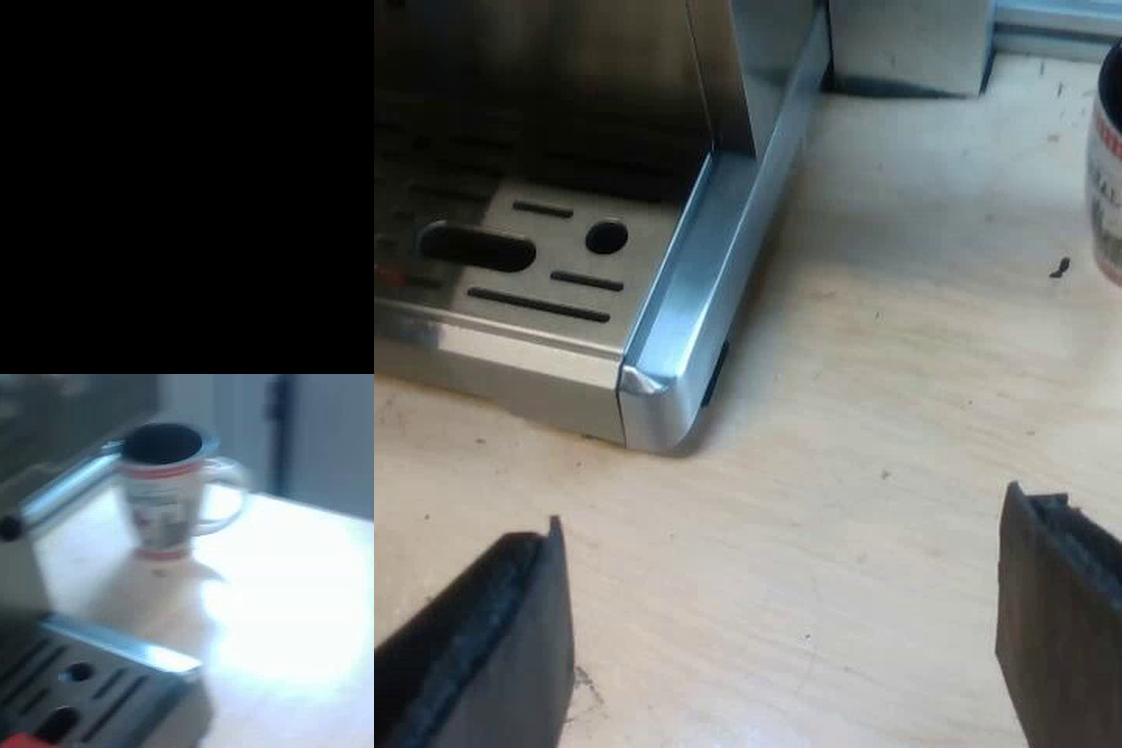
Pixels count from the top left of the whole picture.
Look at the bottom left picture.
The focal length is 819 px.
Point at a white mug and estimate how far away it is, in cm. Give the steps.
Pixel: (167, 491)
Edge pixels: (125, 503), (243, 469)
Size in pixels = sqrt((243 - 125)**2 + (503 - 469)**2) = 123 px
Physical size ~ 10.3 cm
Distance = focal length * physical size / size in pixels = 819 * 10.3 / 123 = 68.6 cm
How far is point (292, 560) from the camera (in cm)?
71.1
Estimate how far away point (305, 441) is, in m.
1.565
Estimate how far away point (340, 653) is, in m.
0.609
